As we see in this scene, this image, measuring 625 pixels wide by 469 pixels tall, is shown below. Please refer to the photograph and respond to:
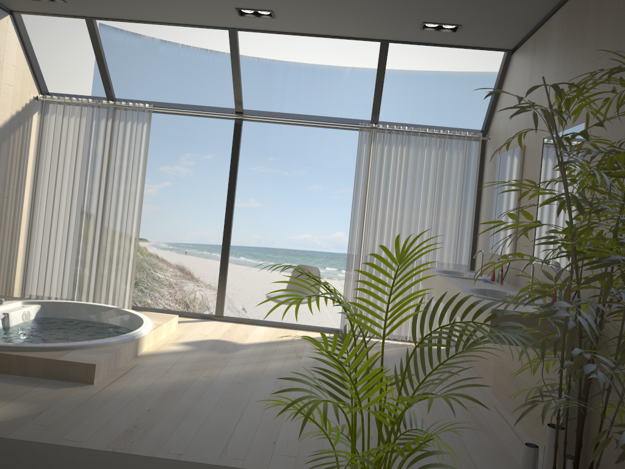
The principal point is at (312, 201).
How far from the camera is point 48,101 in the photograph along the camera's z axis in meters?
5.52

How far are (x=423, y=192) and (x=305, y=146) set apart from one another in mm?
10677

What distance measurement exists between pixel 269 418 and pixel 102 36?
43.8ft

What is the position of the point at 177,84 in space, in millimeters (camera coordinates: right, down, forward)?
(-3778, -3281, 15098)

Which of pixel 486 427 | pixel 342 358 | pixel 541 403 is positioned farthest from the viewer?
pixel 486 427

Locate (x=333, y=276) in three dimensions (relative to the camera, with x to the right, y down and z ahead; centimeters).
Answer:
(61, 215, 1563)

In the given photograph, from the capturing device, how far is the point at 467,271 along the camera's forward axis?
501 cm

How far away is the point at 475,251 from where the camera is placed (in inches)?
209

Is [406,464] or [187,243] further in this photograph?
[187,243]

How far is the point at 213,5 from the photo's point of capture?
4.35 metres

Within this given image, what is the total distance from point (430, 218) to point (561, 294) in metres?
2.25

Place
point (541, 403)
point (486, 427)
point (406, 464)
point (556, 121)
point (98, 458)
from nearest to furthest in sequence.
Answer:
point (98, 458), point (406, 464), point (541, 403), point (486, 427), point (556, 121)

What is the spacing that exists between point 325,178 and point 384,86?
315 centimetres

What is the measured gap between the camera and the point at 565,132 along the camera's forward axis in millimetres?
3391

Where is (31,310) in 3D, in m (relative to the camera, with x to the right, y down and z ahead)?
(-2.44, 0.94, 4.69)

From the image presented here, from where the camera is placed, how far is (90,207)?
17.8 feet

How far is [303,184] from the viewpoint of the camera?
15.8 metres

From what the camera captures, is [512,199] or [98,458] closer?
[98,458]

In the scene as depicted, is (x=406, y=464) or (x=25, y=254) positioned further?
(x=25, y=254)

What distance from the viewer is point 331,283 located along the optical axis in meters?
15.6

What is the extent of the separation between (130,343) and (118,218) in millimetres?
1924

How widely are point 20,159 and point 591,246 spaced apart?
5.25 m

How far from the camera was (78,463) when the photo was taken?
246 centimetres
